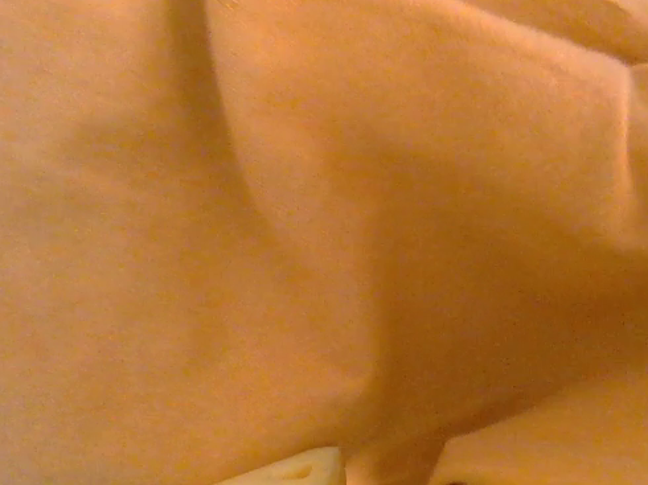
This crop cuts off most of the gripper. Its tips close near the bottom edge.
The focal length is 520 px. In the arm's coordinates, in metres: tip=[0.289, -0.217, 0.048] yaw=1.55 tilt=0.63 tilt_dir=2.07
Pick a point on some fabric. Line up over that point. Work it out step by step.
Fabric: at (388, 212)
Spot straight below the gripper: (388, 470)
Error right in the picture ≈ 0.002 m
Error up in the picture ≈ 0.047 m
Picture right, in the arm's axes = (cos(yaw), sin(yaw)) = (cos(1.55), sin(1.55)) = (0.021, 1.000)
Picture up, in the arm's axes = (-sin(yaw), cos(yaw)) = (-1.000, 0.021)
Move = error right × picture right + error up × picture up = 0.002 × (0.021, 1.000) + 0.047 × (-1.000, 0.021) = (-0.047, 0.003) m
New position = tip + move = (0.289, -0.217) + (-0.047, 0.003) = (0.242, -0.214) m
Distance to move = √((-0.047)² + 0.003²) = 0.047 m
Lined up before the move (within 0.02 m)? 0.047 ≥ 0.02, so no
